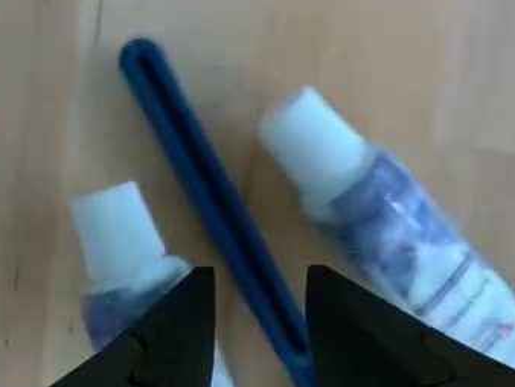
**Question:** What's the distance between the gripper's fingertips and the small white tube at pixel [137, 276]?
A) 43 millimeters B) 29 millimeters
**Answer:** B

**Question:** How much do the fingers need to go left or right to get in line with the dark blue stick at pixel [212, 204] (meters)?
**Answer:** 0.013 meters left

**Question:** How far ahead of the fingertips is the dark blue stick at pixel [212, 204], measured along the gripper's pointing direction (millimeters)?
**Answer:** 15 millimeters

